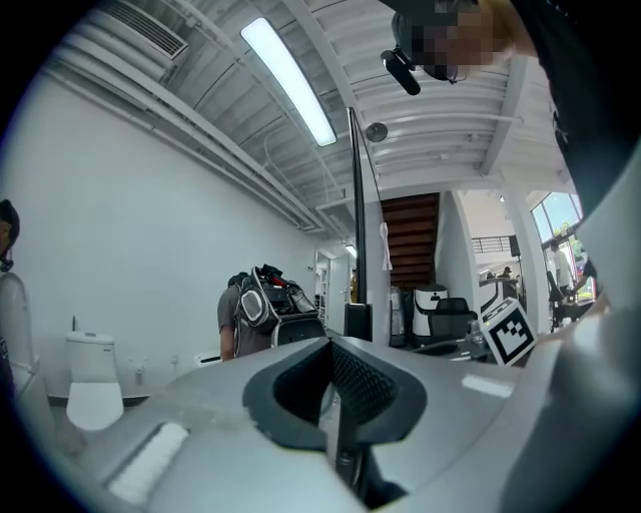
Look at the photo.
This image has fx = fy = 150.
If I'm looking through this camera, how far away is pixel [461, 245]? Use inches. It's roughly 67.2 in from the lens.
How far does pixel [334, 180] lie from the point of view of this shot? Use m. Close to 2.046 m.
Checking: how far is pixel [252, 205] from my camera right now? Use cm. 207.8 cm from the camera.
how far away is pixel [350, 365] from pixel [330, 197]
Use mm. roughly 2655 mm
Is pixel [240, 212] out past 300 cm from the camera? no
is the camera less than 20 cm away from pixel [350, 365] yes
